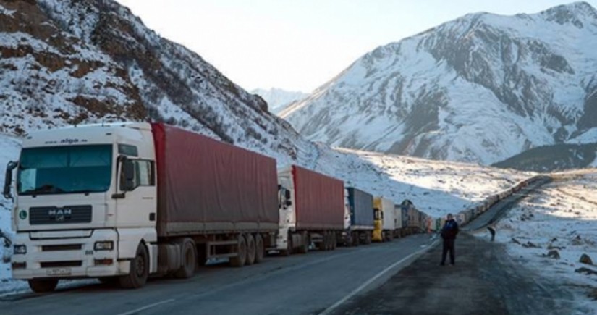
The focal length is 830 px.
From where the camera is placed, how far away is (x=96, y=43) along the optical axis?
68.8 m

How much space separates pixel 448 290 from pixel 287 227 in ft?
55.8

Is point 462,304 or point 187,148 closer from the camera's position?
point 462,304

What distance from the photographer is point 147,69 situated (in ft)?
255

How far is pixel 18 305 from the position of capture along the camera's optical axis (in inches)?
598

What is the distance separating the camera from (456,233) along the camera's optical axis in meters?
26.2

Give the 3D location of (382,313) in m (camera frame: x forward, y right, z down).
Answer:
(13.69, 1.38, 2.56)

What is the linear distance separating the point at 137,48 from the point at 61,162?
6126 centimetres

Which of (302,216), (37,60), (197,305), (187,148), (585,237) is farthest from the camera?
(585,237)

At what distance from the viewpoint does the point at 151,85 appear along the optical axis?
73500mm

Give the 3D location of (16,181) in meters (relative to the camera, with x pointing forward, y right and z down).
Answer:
(17.58, -5.97, 0.51)

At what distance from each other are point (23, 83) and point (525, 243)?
33.0 meters

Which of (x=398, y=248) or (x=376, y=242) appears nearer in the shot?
(x=398, y=248)

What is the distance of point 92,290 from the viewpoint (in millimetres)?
18109

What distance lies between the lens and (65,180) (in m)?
17.3

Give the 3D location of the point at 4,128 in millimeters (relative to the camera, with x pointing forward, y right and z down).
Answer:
(44688, -15809, -1558)

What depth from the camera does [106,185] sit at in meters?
17.3

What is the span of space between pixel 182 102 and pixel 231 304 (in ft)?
217

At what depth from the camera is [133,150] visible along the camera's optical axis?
18.3m

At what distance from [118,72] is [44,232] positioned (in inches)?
1817

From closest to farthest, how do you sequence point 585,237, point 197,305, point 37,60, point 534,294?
point 197,305
point 534,294
point 37,60
point 585,237

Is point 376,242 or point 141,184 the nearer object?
point 141,184

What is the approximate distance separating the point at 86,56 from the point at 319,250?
25.9m
